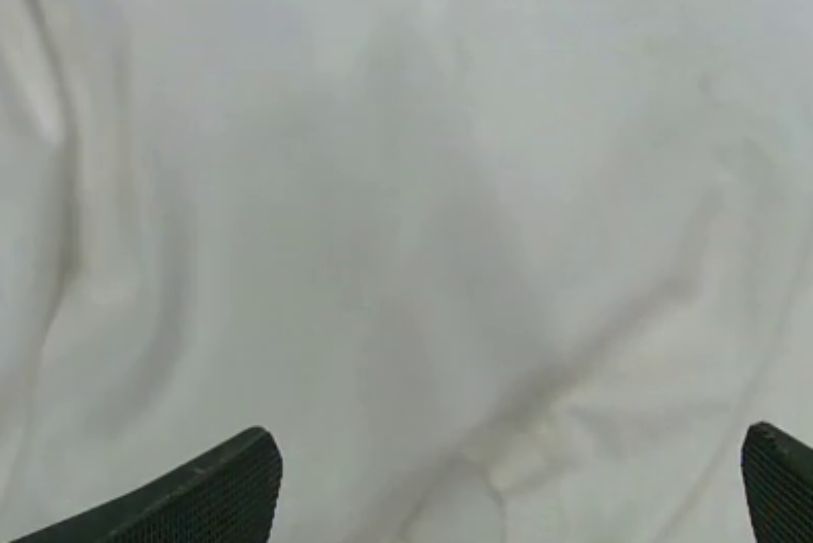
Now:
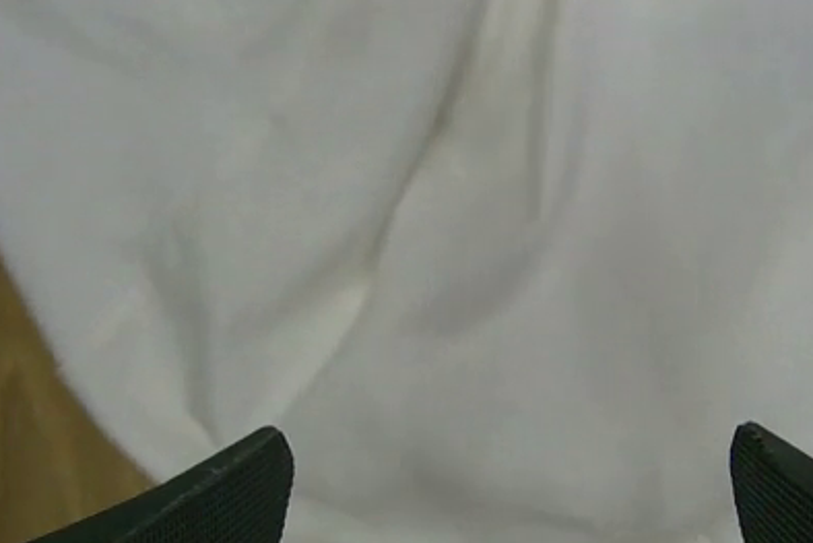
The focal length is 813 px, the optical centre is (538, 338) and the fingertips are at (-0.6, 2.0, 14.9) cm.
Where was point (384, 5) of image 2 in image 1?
out of view
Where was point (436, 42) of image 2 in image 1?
[35, 204]
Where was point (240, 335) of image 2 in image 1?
out of view
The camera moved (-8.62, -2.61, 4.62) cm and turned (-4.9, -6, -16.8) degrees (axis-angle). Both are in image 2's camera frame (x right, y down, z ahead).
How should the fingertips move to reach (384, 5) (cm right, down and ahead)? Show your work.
Same point in image 1: out of view, so can't triangulate
Depth by eye ≈ 22.3 cm
Right of the camera = (x - centre x) * depth / focal length = (384 - 538) * 22.3 / 813 = -4.2 cm
Down from the camera = (y - centre y) * depth / focal length = (5 - 338) * 22.3 / 813 = -9.1 cm
Offset = (right, down, depth) - fingertips = (-4.2, -9.1, 22.3) - (-0.6, 2.0, 14.9) = (-3.6, -11.1, 7.4) cm
If I closed now, would that point be between the fingertips? no
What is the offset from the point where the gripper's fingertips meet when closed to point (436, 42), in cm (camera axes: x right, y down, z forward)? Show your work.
Same point in image 1: (35, 204)
Lens distortion: small
Corrected for the turn = (35, 204) rotated by (4.9, 6, 16.8) degrees = (201, 17)
Disparity in x = 201 - 436 = -235 px
Pixels from centre = 201 - 538 = -337 px
Depth = (focal length * move right - pixels from centre * move ahead) / disparity = (813 * (-8.62) - (-337) * 4.62) / (-235) = (-7008.06 - (-1556.94)) / (-235) = -5451.12 / (-235) = 23.2 cm
Right of the camera = (x - centre x) * depth / focal length = (436 - 538) * 23.2 / 813 = -2.9 cm
Down from the camera = (y - centre y) * depth / focal length = (42 - 338) * 23.2 / 813 = -8.4 cm
Offset = (right, down, depth) - fingertips = (-2.9, -8.4, 23.2) - (-0.6, 2.0, 14.9) = (-2.3, -10.4, 8.3) cm
If I closed now, would that point be between the fingertips? no
